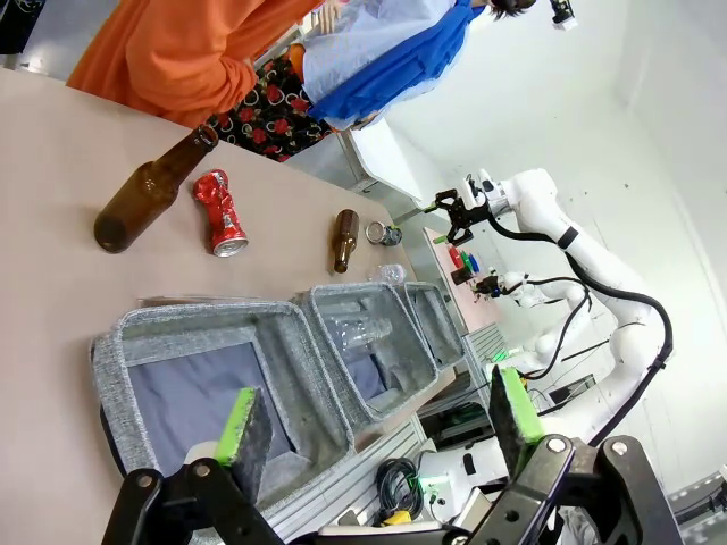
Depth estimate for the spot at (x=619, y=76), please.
2982 mm.
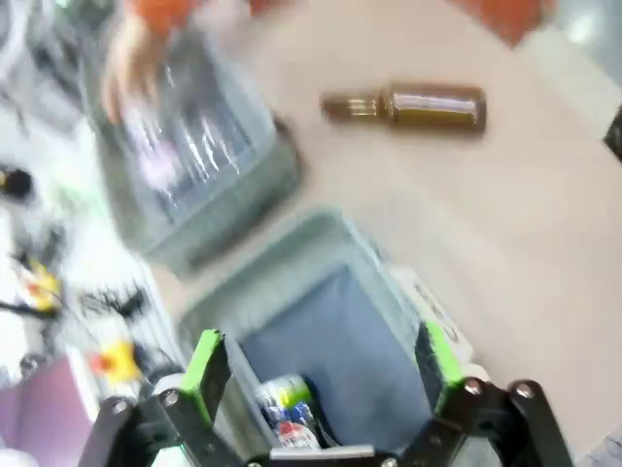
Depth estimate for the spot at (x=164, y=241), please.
354 mm.
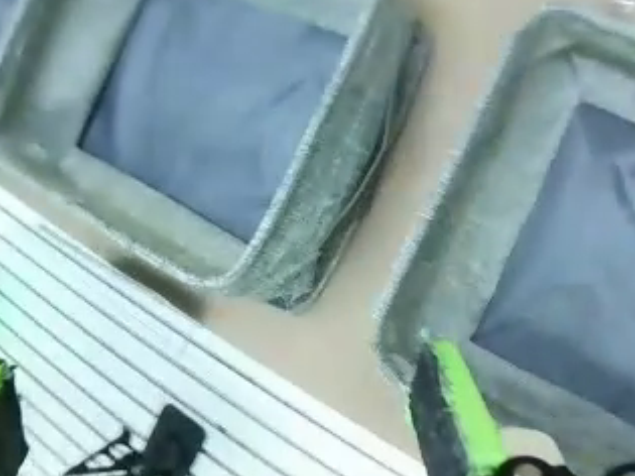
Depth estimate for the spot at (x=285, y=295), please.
494 mm.
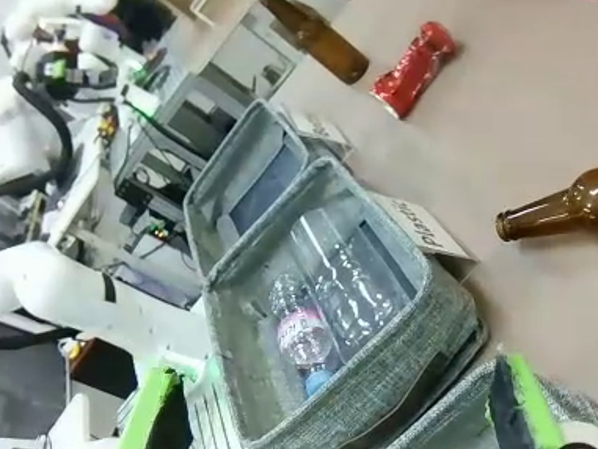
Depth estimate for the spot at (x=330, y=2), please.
2650 mm.
